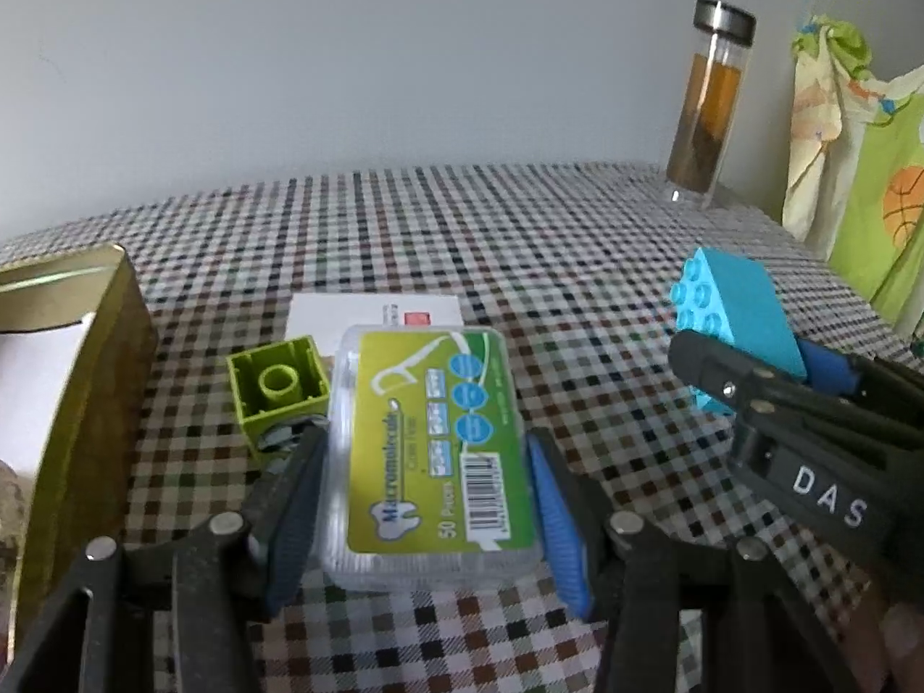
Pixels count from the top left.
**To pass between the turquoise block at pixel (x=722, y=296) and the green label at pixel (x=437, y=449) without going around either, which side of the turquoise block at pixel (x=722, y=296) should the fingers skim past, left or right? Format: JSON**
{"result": "left"}

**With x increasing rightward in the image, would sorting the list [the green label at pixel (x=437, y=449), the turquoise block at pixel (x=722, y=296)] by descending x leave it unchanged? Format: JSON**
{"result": "no"}

